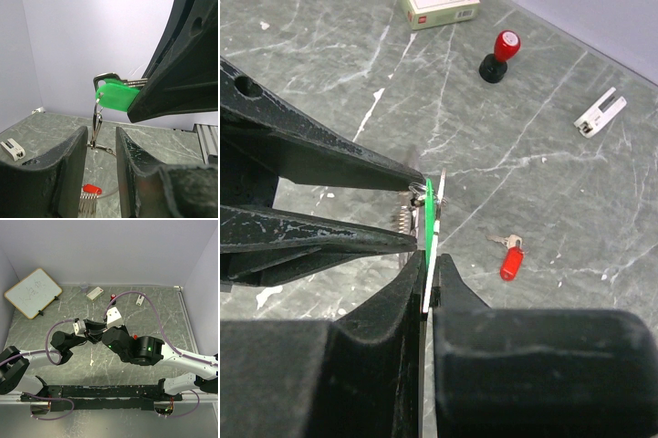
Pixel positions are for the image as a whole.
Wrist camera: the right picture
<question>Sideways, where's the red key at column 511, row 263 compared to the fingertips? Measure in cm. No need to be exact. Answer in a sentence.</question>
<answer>The TCP must translate sideways to align with the red key at column 511, row 263, by 9 cm right.</answer>
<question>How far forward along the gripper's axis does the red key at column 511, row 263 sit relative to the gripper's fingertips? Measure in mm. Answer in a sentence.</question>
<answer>Only counting the approach direction, the red key at column 511, row 263 is forward of the fingertip plane by 174 mm.</answer>
